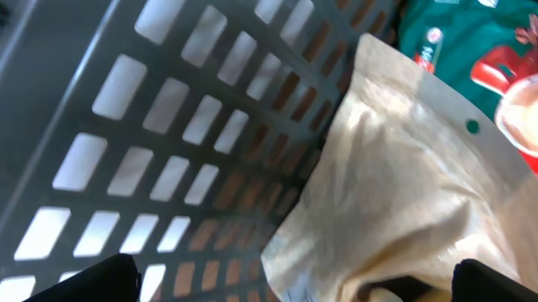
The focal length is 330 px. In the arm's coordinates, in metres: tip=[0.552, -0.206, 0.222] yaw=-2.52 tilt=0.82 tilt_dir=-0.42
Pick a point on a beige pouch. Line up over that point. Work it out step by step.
Beige pouch: at (426, 197)
Spot straight below the gripper: (386, 254)
Offset right in the image ≈ 0.026 m
Offset up in the image ≈ 0.033 m
Image right, in the arm's axes = (cos(yaw), sin(yaw)) = (cos(-2.52), sin(-2.52)) = (-0.813, -0.582)
Image up, in the arm's axes = (-sin(yaw), cos(yaw)) = (0.582, -0.813)
Move = offset right * image right + offset up * image up = 0.026 * (-0.813, -0.582) + 0.033 * (0.582, -0.813) = (-0.002, -0.042) m
New position = tip + move = (0.552, -0.206) + (-0.002, -0.042) = (0.550, -0.248) m
Distance to move = sqrt((-0.002)^2 + (-0.042)^2) = 0.042 m
Lined up already (within 0.02 m)? 0.042 >= 0.02, so no
